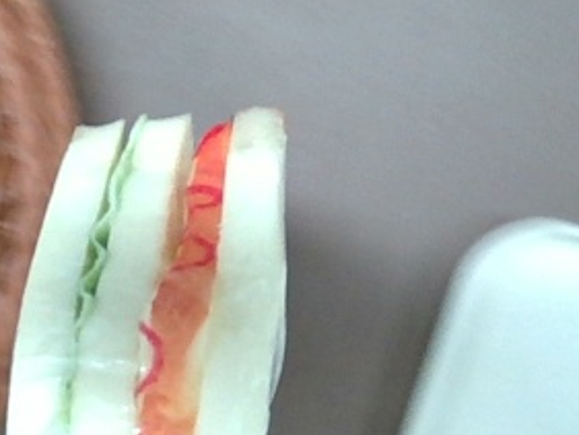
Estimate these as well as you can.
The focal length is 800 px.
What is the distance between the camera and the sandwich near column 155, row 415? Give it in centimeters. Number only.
13.4
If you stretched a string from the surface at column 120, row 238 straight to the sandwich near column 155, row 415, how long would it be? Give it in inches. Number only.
1.6
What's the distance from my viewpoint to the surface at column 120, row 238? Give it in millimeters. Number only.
159
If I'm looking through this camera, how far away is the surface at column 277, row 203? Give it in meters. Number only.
0.167
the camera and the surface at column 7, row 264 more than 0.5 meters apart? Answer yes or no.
No.
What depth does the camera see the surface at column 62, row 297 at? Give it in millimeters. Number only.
151
